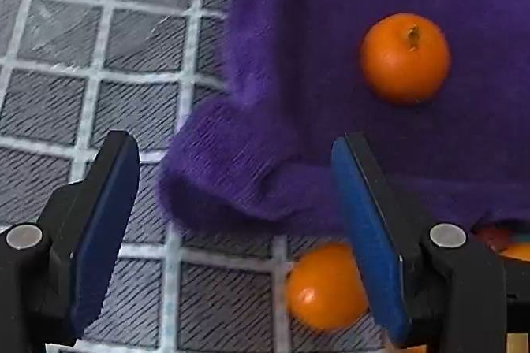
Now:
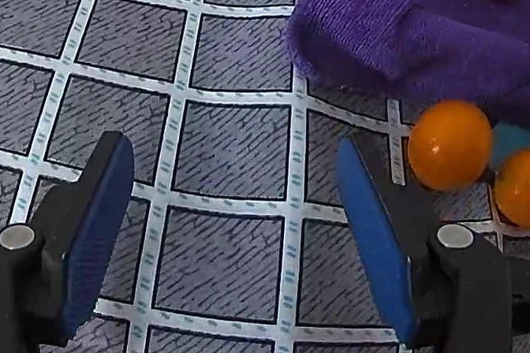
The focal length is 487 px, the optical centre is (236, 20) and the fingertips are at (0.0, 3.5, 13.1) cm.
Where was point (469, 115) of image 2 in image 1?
[343, 264]
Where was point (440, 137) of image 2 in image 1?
[314, 285]
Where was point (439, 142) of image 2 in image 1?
[313, 290]
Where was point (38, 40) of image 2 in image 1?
out of view
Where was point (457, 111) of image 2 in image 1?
[332, 259]
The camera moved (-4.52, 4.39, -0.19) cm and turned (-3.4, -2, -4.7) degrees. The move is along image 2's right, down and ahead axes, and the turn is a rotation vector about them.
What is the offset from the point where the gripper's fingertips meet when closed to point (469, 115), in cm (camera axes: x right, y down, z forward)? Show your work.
Match in image 1: (343, 264)
Lens distortion: too large to triangulate
Depth by eye ≈ 15.3 cm
Right of the camera ≈ 8.1 cm
Down from the camera ≈ 3.3 cm
Offset = (right, down, depth) − fingertips = (8.1, 3.3, 15.3) − (0.0, 3.5, 13.1) = (8.1, -0.2, 2.2) cm
Between the fingers? no
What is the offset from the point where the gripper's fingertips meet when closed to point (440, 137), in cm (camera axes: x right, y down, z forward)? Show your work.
Match in image 1: (314, 285)
Lens distortion: too large to triangulate
Depth by eye ≈ 15.0 cm
Right of the camera ≈ 6.9 cm
Down from the camera ≈ 3.9 cm
Offset = (right, down, depth) − fingertips = (6.9, 3.9, 15.0) − (0.0, 3.5, 13.1) = (6.9, 0.4, 1.9) cm
Between the fingers? no
